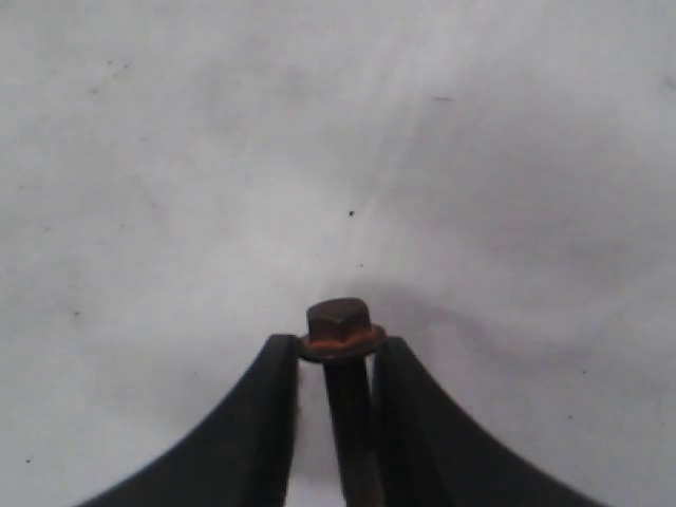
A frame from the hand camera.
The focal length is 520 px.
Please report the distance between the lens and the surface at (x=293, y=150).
13.9 cm
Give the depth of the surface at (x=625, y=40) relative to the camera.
14.0 cm
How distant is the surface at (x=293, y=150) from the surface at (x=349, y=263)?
3.5 cm
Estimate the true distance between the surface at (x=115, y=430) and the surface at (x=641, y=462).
16.0 cm
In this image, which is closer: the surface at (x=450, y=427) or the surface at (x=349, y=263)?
the surface at (x=450, y=427)
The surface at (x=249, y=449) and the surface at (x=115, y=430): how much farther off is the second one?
7.7 cm
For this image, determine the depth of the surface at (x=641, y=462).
16.3 cm
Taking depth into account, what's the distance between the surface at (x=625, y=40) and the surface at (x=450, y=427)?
11.7 cm
